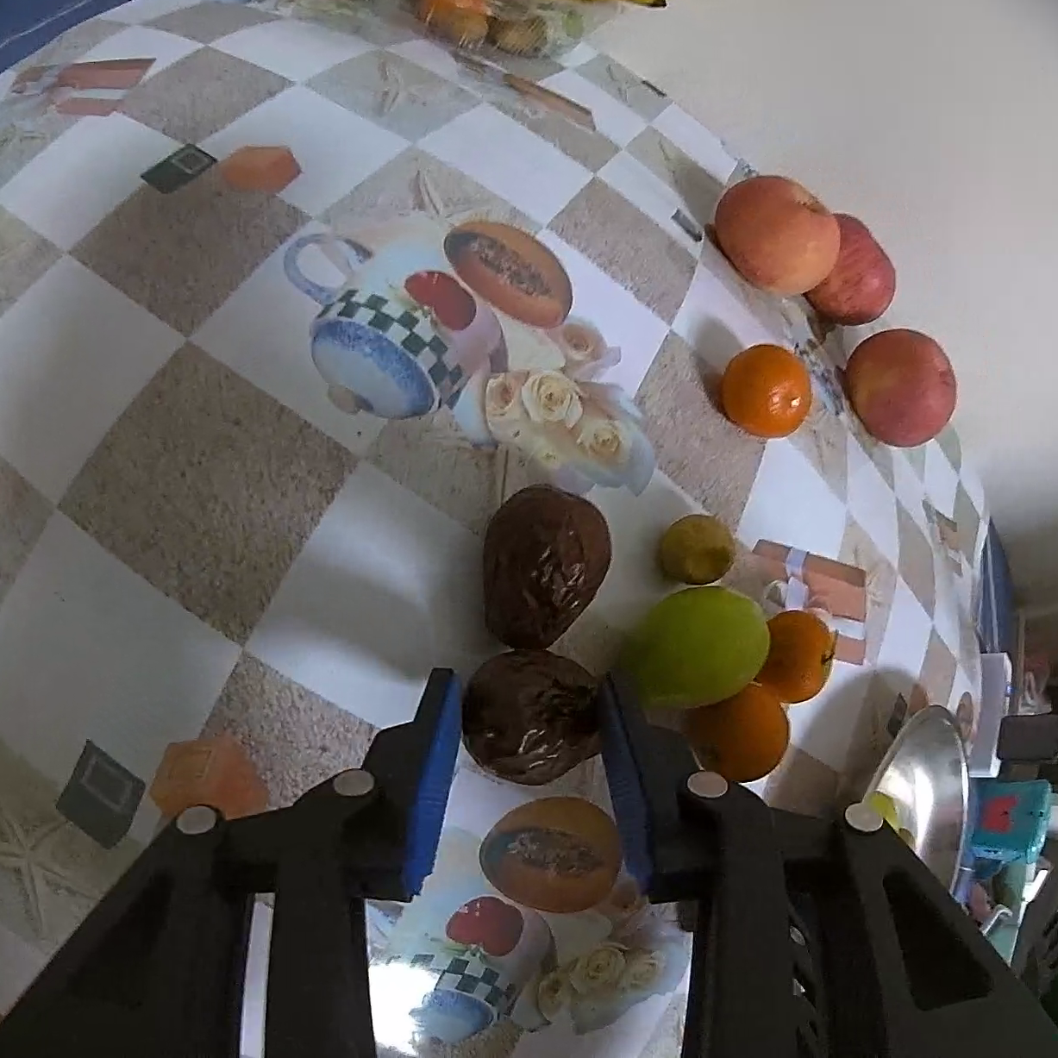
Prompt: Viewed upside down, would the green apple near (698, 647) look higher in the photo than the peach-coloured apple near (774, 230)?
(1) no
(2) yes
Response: (2)

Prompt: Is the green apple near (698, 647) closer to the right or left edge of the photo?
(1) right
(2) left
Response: (1)

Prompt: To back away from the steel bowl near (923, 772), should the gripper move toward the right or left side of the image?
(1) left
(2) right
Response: (1)

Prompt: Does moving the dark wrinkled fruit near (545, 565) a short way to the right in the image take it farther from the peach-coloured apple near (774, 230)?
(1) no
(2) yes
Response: (1)

